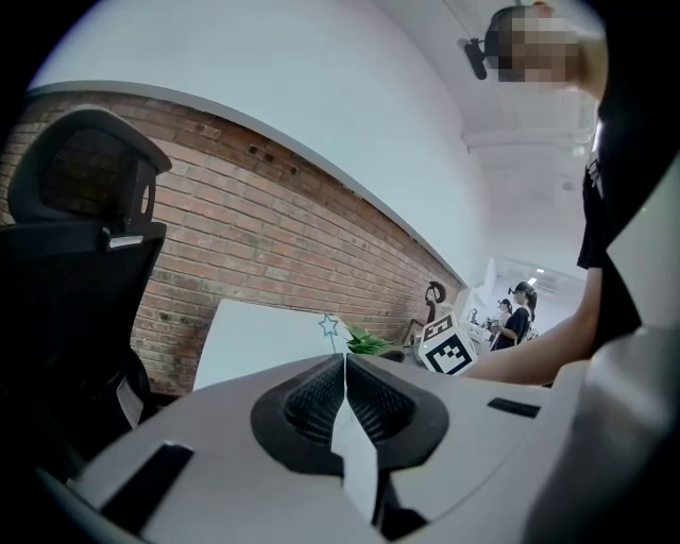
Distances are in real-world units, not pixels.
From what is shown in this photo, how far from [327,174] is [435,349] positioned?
81.5 cm

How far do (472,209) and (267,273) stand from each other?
2272 mm

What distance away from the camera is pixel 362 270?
100.6cm

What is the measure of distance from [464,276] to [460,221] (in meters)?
0.925

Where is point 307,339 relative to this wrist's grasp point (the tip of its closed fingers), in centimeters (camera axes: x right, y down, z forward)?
(-13.8, 19.5, 46.0)

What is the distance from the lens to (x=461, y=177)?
1.267 meters

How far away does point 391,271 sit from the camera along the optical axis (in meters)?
1.174

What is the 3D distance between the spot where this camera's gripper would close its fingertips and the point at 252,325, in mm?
533

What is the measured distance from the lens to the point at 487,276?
2.147m

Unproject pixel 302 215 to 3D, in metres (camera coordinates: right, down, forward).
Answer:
(-0.186, -0.270, 0.707)

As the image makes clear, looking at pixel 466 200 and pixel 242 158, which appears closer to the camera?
pixel 242 158

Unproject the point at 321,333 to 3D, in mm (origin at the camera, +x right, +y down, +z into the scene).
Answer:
(-89, 255, 658)

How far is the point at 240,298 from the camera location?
25.06 inches

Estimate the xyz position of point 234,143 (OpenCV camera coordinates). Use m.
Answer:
(-0.428, -0.514, 0.461)

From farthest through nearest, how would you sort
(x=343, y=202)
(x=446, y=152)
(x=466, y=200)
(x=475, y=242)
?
(x=475, y=242)
(x=466, y=200)
(x=446, y=152)
(x=343, y=202)

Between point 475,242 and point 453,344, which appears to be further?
point 475,242

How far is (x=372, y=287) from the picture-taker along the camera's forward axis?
1096mm

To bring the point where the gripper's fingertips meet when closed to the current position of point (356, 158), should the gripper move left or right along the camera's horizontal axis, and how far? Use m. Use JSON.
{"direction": "right", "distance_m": 0.055}

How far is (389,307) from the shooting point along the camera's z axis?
1.285 metres

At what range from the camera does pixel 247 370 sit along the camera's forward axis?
0.319m

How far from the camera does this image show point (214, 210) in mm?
499

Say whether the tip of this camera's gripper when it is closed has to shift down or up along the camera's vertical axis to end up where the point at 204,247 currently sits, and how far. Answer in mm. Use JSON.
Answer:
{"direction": "up", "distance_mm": 156}

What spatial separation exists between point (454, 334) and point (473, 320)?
4930 mm

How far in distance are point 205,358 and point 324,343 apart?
0.401 meters

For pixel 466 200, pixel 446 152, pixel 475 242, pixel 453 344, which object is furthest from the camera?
pixel 475 242

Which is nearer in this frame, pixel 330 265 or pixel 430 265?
pixel 330 265

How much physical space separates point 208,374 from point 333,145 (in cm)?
84.3
